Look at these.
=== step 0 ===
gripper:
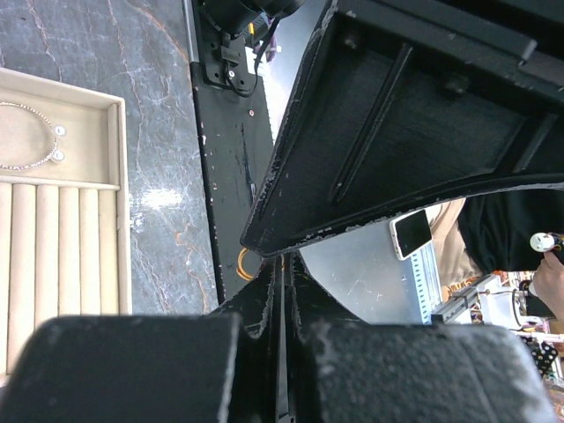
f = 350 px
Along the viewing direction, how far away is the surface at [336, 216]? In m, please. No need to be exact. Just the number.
0.11
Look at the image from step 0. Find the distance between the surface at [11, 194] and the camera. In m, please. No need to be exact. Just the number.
0.26
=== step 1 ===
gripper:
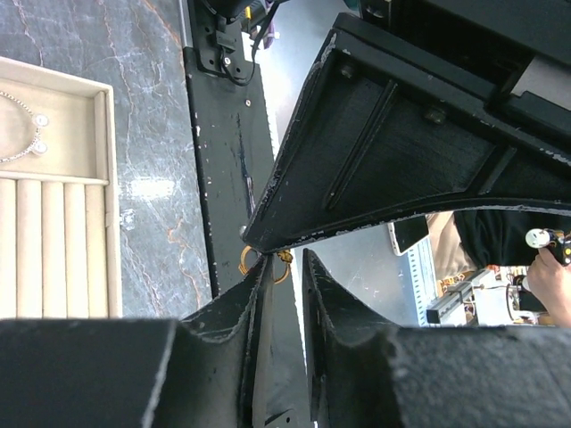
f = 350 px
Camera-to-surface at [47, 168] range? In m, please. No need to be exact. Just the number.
0.28
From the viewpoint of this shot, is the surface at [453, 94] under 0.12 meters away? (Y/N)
Y
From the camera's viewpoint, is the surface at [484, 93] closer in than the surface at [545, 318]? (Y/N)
Y
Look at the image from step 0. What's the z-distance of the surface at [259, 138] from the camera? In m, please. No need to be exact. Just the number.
0.47
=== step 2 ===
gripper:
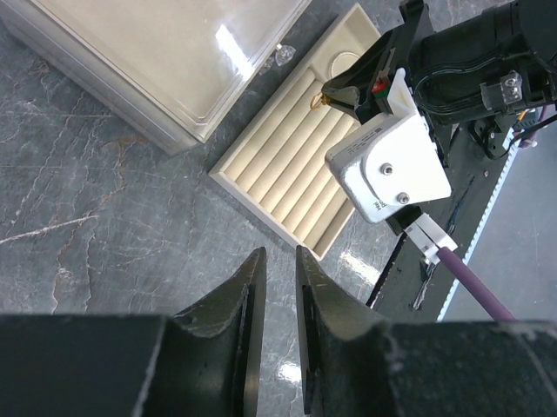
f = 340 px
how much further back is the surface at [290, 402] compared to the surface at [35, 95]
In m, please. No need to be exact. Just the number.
0.12
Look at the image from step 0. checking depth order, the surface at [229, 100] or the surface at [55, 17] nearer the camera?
surface at [55, 17]
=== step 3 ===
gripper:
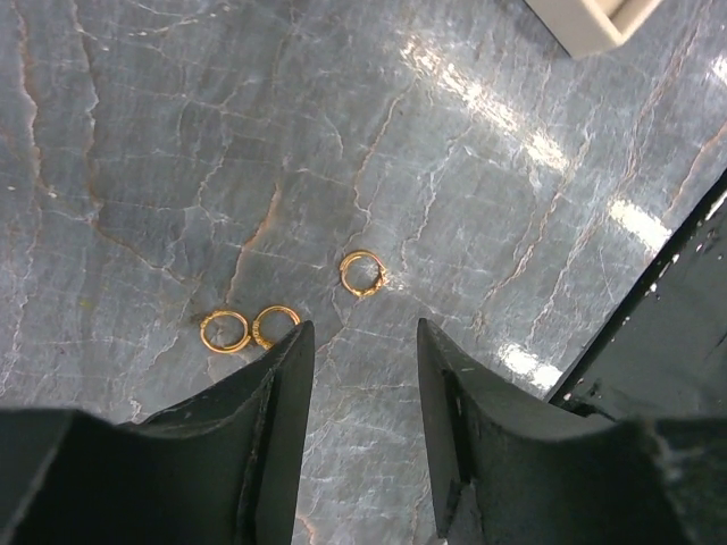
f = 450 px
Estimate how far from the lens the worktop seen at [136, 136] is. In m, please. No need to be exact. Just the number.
0.18
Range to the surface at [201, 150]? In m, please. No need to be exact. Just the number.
0.18
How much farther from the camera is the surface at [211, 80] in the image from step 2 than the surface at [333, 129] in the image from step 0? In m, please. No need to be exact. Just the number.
0.15
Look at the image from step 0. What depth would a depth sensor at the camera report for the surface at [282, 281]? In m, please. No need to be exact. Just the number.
0.11
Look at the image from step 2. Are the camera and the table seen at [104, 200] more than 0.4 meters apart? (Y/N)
N
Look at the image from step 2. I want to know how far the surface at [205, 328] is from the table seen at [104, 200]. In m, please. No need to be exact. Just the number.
0.24
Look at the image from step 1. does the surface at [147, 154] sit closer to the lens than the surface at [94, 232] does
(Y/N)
N
